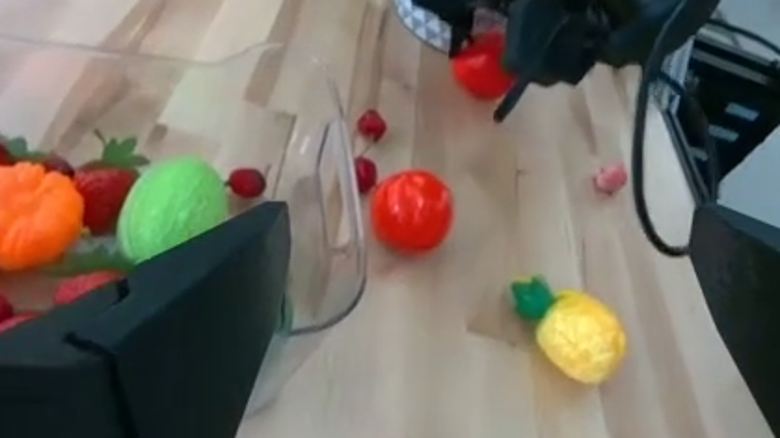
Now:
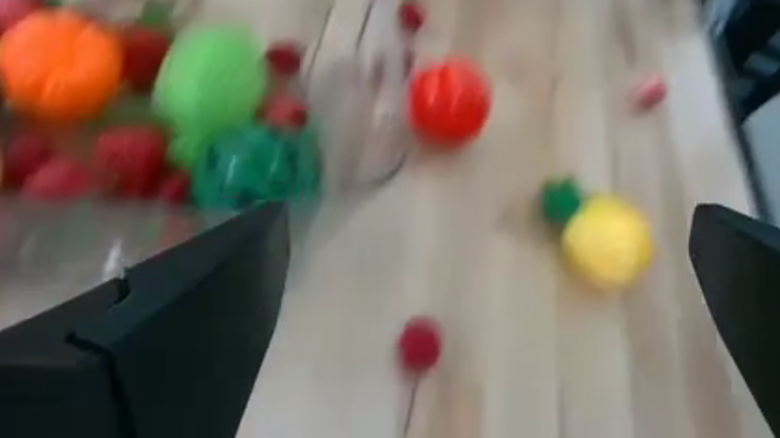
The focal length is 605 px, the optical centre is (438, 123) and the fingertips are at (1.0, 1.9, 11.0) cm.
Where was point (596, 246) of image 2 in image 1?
[571, 344]
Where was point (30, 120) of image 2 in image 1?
out of view
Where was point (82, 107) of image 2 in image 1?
[43, 257]
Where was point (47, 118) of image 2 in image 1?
[6, 272]
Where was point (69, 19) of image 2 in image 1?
[30, 170]
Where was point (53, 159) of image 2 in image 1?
[11, 314]
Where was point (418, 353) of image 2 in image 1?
out of view
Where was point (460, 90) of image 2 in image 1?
[424, 196]
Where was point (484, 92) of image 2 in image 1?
[448, 195]
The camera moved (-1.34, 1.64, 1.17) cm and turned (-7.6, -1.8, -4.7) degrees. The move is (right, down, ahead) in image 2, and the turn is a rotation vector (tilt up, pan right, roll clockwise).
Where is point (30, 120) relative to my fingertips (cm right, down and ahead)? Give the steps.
Same point in image 1: out of view, so can't triangulate
Depth ≈ 28.3 cm
Right of the camera ≈ -19.3 cm
Down from the camera ≈ -0.2 cm
Offset = (right, down, depth) - fingertips = (-19.3, -0.2, 28.3) - (1.0, 1.9, 11.0) = (-20.3, -2.1, 17.3) cm
Would the fingertips close on that exact spot? no
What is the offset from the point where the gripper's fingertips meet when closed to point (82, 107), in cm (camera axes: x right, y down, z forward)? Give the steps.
Same point in image 1: (43, 257)
Lens distortion: small
Without the rotation = (43, 257) rotated by (7.6, 1.8, 4.7) degrees = (70, 142)
Shift in y = 142 - 107 = 35 px
Pixels from centre = 142 - 123 = 19 px
Depth = (focal length × move down - pixels from centre × move ahead) / shift = (605 × 1.64 - 19 × 1.17) / 35 = (992.2 - 22.23) / 35 = 969.97 / 35 = 27.7 cm
Right of the camera ≈ -16.5 cm
Down from the camera ≈ -0.8 cm
Offset = (right, down, depth) - fingertips = (-16.5, -0.8, 27.7) - (1.0, 1.9, 11.0) = (-17.5, -2.7, 16.7) cm
Would the fingertips close on that exact spot? no
